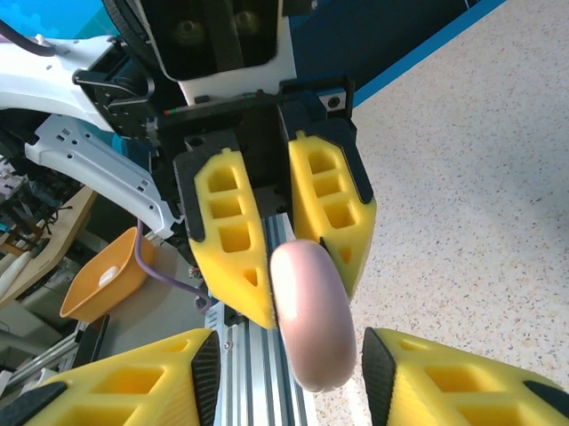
Prompt: In this picture, how far from the camera is pixel column 364, row 213 (cm)? A rough figure will do.
Response: The camera sees pixel column 364, row 213 at a depth of 13 cm.

Prompt: Tell me whether pixel column 343, row 225 is closer to the camera than pixel column 290, row 207. (Y/N)
Response: Y

Prompt: Where along the depth axis is pixel column 29, row 151, counting from the camera (cm)? A rough figure will do.
Response: The camera sees pixel column 29, row 151 at a depth of 39 cm.

Prompt: How far is it from pixel column 343, row 225 over to pixel column 443, row 238 (cm)? A rough figure will do.
Response: Measured point to point, pixel column 343, row 225 and pixel column 443, row 238 are 30 cm apart.

Prompt: In terms of distance from the camera, does pixel column 327, row 15 exceed pixel column 106, row 161? (Y/N)
Response: Y

Prompt: I'd like to know the distance between pixel column 364, row 213 and pixel column 106, row 161. Measure in cm. A rough figure will do.
Response: The straight-line distance between pixel column 364, row 213 and pixel column 106, row 161 is 40 cm.

